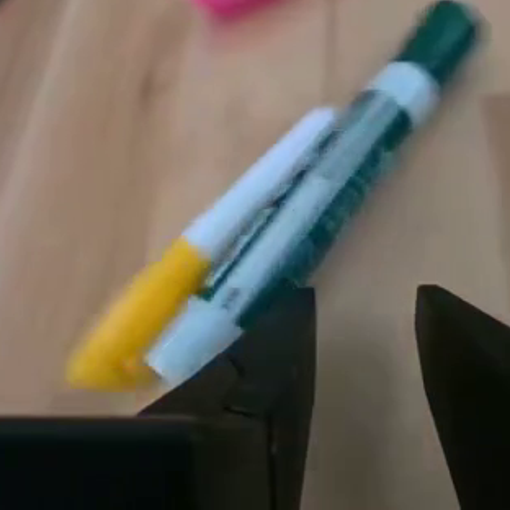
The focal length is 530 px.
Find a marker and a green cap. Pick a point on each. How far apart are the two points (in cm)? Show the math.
Marker: pixel (107, 368), depth ≈ 10.8 cm
Green cap: pixel (443, 38), depth ≈ 13.8 cm
Gap in the image plane ≈ 10.9 cm
Depth gap = 13.8 − 10.8 = 3.0 cm
Total distance = √(gap in the image plane² + depth gap²) = √(10.9² + 3.0²) = 11.3 cm
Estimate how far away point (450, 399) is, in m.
0.087
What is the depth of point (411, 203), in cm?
13.3
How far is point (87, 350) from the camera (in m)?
0.110
